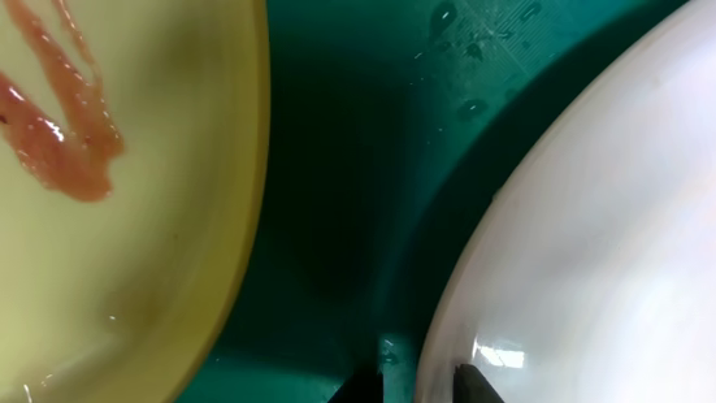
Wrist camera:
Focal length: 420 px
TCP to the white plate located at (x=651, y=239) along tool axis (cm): 1.5
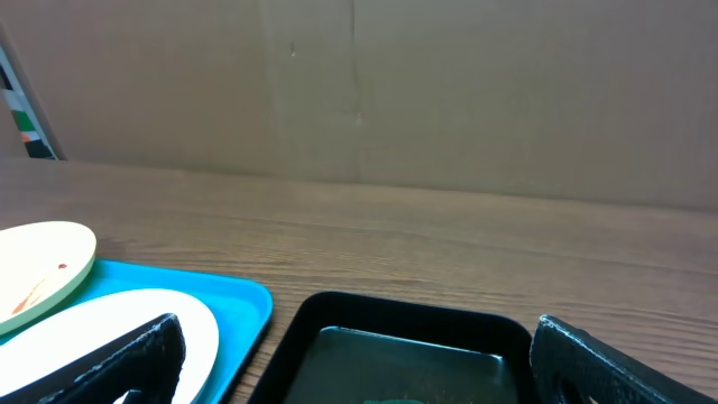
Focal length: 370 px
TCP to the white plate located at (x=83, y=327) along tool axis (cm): 18.3
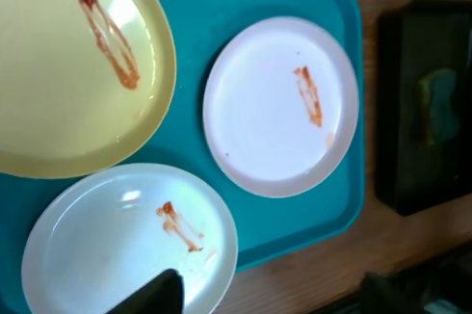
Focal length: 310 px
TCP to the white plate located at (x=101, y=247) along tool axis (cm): 16.4
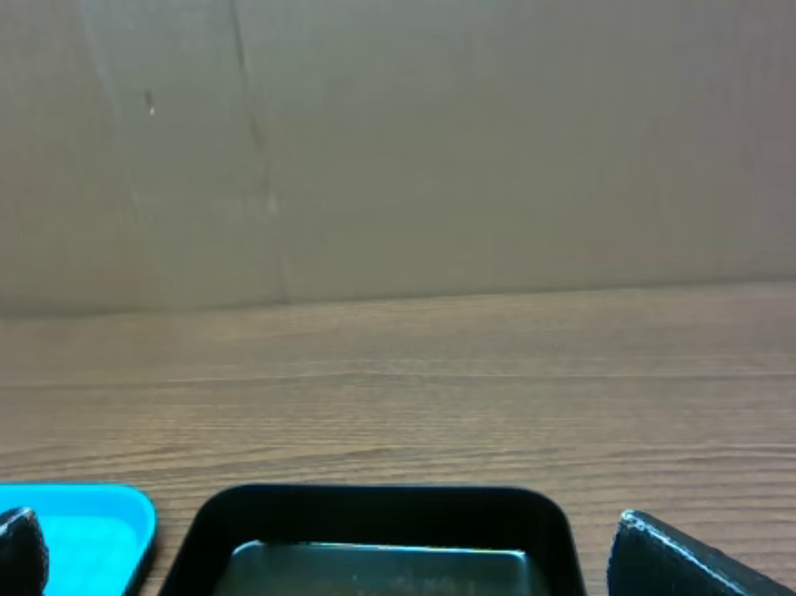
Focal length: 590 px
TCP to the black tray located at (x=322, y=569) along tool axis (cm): 16.2
